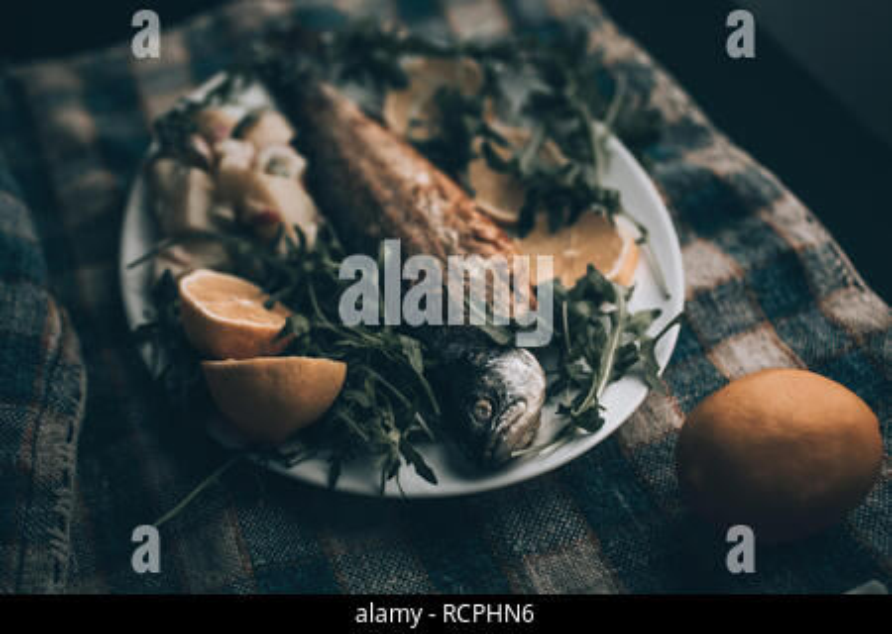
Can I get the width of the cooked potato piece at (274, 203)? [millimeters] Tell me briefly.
Looks like 31 mm.
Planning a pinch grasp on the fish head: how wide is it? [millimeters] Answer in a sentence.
I'd estimate 52 mm.
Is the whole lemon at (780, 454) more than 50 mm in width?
yes
